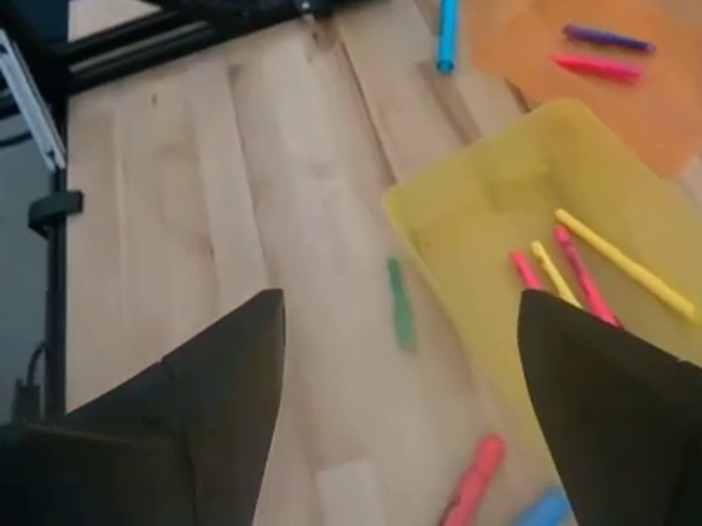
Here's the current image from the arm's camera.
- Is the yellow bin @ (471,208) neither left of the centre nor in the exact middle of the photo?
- Yes.
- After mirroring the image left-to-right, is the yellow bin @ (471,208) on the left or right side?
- Left.
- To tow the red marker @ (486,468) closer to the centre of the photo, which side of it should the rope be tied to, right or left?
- Left.
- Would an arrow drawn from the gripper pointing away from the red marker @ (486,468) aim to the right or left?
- Left.
